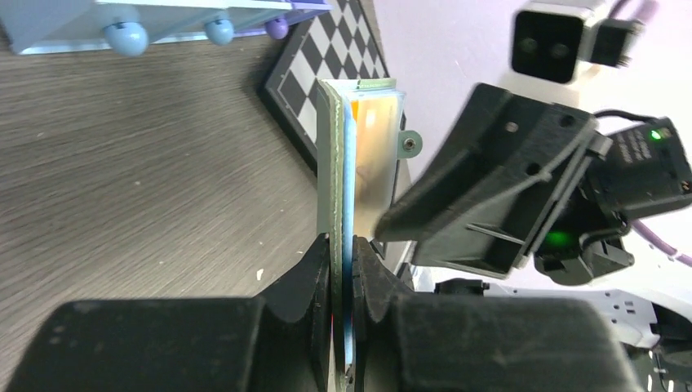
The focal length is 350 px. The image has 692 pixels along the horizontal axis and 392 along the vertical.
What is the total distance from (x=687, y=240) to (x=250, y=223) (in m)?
0.825

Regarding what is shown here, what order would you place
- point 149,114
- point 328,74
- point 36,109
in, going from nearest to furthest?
point 36,109, point 149,114, point 328,74

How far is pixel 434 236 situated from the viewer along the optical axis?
16.4 cm

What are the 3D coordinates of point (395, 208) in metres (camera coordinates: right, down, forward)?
(0.025, 0.006, 0.182)

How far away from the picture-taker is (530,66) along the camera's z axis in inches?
8.58

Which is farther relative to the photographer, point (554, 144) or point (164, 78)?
point (164, 78)

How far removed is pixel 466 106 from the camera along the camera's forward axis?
216mm

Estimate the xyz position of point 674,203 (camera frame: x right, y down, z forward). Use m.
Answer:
(0.222, 0.005, 0.236)

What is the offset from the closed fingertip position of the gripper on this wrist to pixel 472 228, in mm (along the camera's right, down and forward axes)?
(68, -2, 32)

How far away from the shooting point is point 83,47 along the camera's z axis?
0.640ft

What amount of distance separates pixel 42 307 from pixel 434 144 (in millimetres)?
689

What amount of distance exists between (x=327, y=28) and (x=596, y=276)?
0.385 m

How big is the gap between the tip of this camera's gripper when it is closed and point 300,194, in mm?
235

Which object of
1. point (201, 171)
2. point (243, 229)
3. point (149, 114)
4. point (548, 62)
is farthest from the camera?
point (243, 229)

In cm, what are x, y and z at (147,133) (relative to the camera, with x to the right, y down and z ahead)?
(-13.0, -4.1, 22.8)

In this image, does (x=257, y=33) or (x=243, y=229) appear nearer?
(x=243, y=229)

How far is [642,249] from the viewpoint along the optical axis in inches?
12.40

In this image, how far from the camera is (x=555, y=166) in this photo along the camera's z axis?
0.629 ft

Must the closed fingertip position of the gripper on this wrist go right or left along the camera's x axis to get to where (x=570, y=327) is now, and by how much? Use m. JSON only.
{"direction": "right", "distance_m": 0.024}

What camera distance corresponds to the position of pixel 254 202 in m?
0.314

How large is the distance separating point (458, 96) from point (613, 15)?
0.520 meters

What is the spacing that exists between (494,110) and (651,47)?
1.908 feet

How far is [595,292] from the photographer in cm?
45.2

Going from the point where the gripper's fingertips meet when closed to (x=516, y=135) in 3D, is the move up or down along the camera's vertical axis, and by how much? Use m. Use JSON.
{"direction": "up", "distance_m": 0.054}

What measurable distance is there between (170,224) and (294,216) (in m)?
0.146

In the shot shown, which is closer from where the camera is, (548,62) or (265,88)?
(548,62)

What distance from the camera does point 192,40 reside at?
0.266 metres
